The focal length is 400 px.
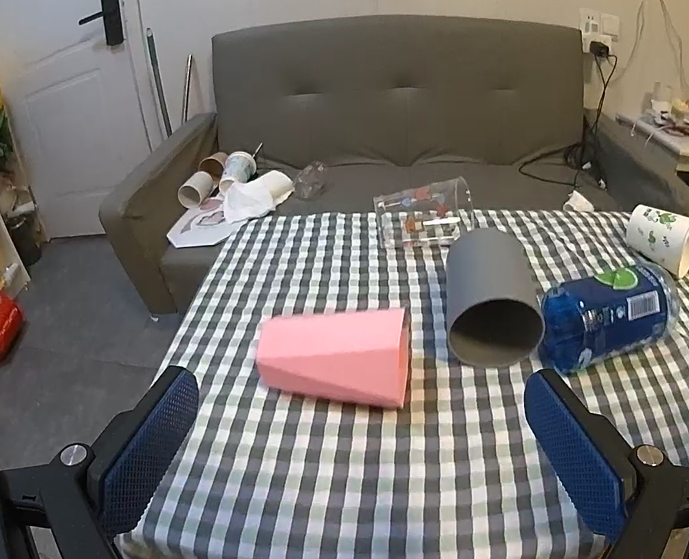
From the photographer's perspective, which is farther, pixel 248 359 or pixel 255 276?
pixel 255 276

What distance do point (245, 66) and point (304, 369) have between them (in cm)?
108.5

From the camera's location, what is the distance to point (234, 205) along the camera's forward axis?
0.941m

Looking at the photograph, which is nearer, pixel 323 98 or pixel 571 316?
pixel 571 316

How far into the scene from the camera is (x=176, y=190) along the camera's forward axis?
970 millimetres

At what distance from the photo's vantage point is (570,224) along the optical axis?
0.422 meters

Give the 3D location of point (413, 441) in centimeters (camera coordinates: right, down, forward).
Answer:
(4.3, 10.5, 24.1)

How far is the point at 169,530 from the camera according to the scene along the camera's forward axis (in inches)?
7.61

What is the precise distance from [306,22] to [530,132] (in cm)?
74.3

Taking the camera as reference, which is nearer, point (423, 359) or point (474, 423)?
point (474, 423)

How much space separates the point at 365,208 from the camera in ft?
3.061

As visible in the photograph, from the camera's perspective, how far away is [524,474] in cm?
21.0

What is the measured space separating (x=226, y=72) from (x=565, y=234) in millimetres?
1060

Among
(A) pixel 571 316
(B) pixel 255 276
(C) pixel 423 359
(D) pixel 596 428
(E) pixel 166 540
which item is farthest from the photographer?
(B) pixel 255 276

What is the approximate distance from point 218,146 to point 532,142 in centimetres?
97.8

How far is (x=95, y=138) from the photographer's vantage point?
1.297 m

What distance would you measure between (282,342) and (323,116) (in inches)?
38.58

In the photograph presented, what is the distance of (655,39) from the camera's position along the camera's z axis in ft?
2.903

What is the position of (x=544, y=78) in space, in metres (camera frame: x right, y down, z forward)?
(0.592, -0.593, 0.967)

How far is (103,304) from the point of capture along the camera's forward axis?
1206 mm

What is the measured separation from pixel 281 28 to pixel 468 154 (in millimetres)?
672

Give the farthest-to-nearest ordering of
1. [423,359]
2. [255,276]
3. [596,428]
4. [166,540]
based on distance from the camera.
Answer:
[255,276]
[423,359]
[166,540]
[596,428]

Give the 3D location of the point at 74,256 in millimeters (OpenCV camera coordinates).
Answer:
(-1201, -83, 1479)
